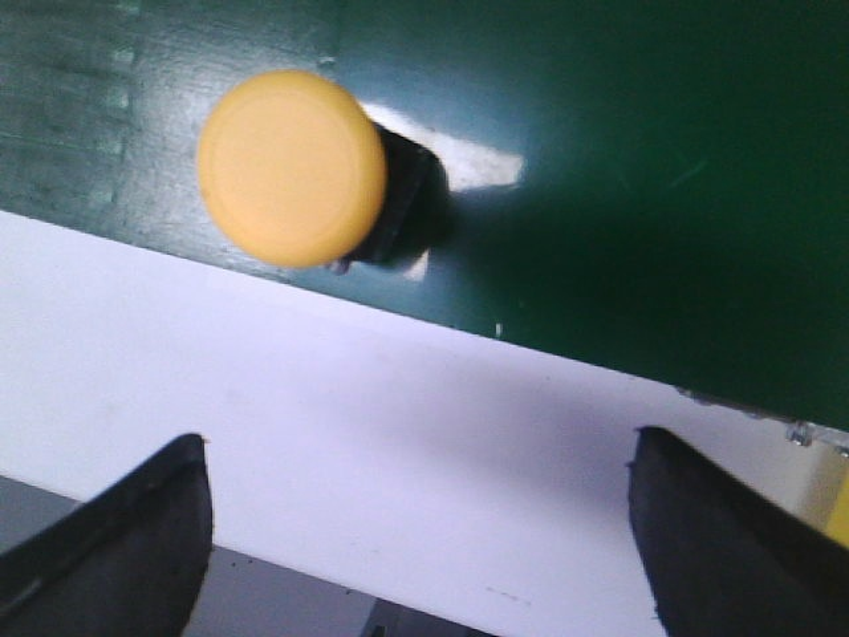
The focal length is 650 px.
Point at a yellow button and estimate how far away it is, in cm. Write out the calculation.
Pixel: (289, 149)
Edge pixels: (291, 70), (291, 266)
Apparent span = 266 − 70 = 196 px
Real span ≈ 3.4 cm
Distance from the camera = focal length × real span / apparent span = 650 × 3.4 / 196 = 11.3 cm
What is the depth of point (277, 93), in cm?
11.1
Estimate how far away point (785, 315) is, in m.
0.19
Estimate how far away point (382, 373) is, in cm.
28.4
